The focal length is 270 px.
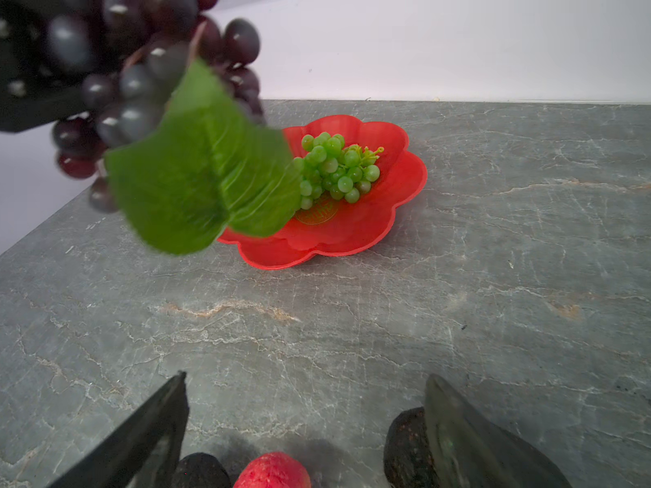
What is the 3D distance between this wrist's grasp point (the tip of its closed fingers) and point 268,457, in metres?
0.112

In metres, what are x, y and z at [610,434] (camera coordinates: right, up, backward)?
(0.172, -0.108, -0.184)

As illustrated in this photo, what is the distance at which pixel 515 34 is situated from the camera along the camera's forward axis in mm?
373

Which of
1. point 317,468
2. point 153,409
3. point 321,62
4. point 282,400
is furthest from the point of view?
point 321,62

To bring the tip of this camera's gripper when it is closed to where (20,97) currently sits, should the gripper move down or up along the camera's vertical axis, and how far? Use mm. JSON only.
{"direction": "up", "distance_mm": 97}

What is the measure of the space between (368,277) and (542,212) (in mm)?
184

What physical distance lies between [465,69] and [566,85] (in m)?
0.127

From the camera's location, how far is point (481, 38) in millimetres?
391

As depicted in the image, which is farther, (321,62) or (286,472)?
(321,62)

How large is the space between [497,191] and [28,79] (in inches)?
14.69

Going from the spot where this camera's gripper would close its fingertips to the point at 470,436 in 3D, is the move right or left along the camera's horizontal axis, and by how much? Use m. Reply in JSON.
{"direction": "right", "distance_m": 0.044}

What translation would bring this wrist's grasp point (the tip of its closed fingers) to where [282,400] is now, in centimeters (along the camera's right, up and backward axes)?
(-2.7, -7.3, -13.2)

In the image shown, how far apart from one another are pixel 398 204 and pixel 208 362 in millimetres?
230

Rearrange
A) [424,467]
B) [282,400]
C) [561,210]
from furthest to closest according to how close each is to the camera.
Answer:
[561,210], [282,400], [424,467]

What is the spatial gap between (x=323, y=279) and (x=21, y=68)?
24.7 centimetres

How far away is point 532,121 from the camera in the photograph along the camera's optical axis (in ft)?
1.242

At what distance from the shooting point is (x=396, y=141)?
0.337 meters

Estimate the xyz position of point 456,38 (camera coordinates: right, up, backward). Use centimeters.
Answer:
(18.7, 27.9, -40.2)

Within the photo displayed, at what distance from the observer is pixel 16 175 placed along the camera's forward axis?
1.536 ft

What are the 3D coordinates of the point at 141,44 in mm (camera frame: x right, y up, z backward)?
(-69, 70, -95)

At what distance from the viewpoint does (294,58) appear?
0.538 m

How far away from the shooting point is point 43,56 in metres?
0.087

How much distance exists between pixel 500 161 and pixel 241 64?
0.338 metres

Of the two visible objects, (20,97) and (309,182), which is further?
(309,182)

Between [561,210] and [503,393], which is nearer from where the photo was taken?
[503,393]

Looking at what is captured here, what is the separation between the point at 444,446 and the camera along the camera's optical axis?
0.086 m

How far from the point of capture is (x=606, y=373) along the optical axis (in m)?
0.203
